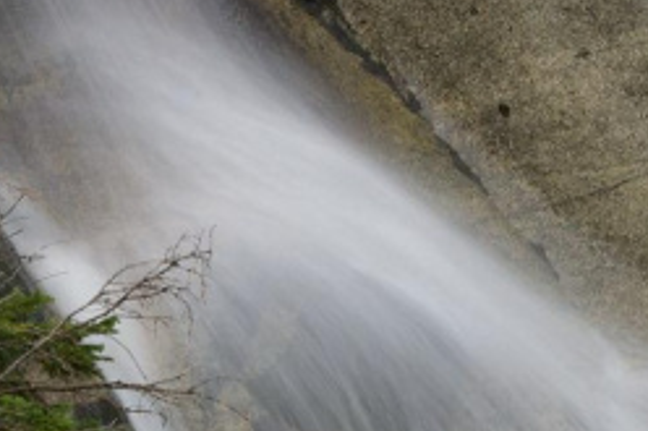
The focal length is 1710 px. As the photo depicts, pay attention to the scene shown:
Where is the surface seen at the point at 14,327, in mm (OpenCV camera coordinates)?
(-752, 274, 4193)

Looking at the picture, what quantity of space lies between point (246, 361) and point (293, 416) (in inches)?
14.1

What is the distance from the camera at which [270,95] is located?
9946mm

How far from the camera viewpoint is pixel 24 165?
9.10m

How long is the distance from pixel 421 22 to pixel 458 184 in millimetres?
1140

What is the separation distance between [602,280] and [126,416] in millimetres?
3413

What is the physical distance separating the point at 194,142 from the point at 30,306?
5214mm

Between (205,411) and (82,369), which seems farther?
(205,411)

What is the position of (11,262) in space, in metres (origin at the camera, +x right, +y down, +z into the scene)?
(-1.29, 0.20, 7.13)

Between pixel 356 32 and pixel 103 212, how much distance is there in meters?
2.14

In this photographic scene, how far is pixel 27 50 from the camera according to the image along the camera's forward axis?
32.0 ft

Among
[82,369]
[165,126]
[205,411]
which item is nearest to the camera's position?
[82,369]

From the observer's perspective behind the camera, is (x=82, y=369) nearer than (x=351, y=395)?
Yes

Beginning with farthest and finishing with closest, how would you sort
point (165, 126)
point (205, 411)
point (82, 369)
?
point (165, 126) > point (205, 411) > point (82, 369)

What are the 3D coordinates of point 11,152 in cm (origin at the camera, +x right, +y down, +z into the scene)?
(-165, -33, 917)

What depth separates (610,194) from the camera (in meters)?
9.75

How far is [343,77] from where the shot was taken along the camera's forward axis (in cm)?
1006

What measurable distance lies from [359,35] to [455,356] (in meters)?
2.44

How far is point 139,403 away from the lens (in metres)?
7.75

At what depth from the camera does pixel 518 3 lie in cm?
1038

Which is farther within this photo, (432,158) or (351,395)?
(432,158)

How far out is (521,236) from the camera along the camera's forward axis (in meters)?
9.52

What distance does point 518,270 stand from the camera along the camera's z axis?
933 centimetres
